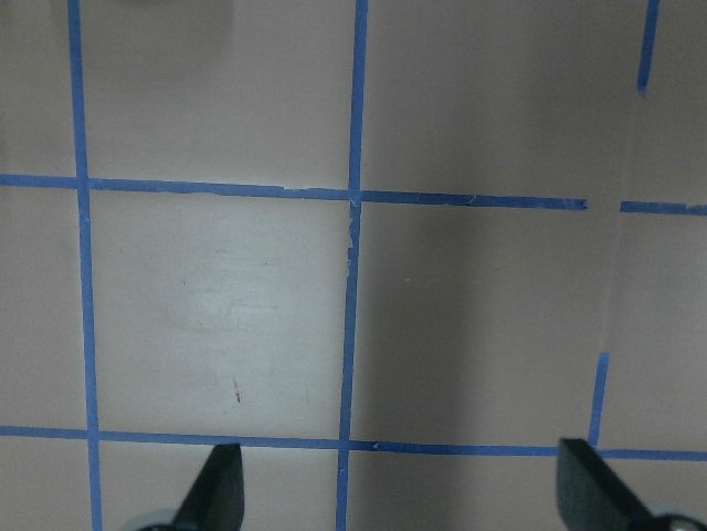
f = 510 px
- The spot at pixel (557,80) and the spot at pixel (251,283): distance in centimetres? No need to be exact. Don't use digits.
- thirty-two centimetres
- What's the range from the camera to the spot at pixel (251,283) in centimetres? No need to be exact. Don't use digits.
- forty-seven centimetres
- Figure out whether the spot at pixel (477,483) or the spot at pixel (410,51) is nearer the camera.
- the spot at pixel (410,51)
